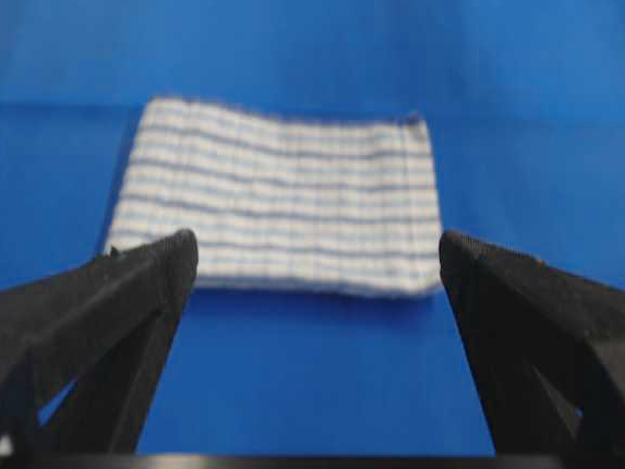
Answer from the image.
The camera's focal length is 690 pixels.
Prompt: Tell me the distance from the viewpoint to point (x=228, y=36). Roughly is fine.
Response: ~21 inches

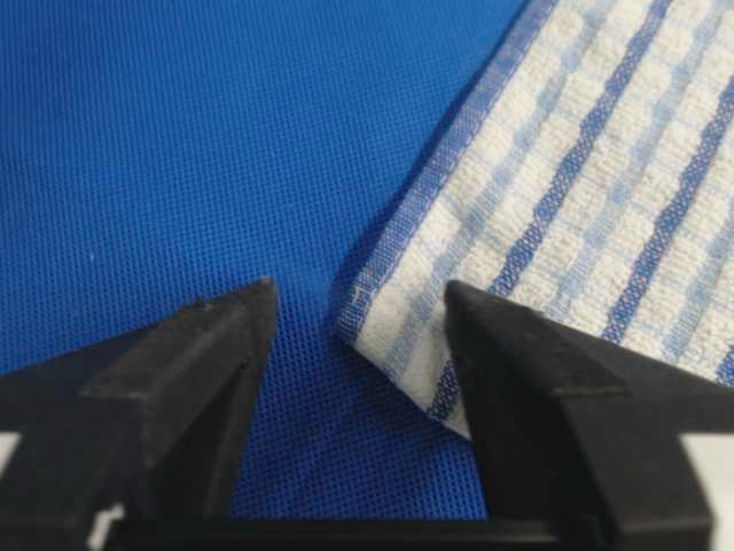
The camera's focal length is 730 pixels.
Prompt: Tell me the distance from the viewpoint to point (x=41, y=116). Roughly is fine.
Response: ~7 inches

